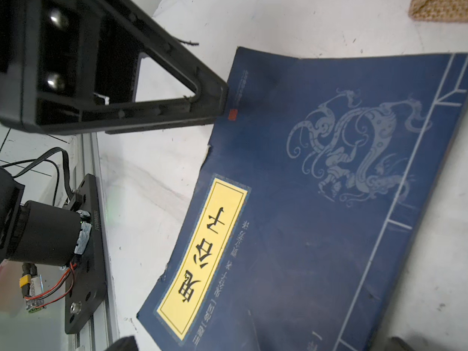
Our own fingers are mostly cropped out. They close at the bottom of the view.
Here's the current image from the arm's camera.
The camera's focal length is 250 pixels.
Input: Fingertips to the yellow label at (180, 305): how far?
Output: 3.8 in.
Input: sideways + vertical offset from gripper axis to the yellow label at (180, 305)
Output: Left: 2.2 in, down: 1.8 in.
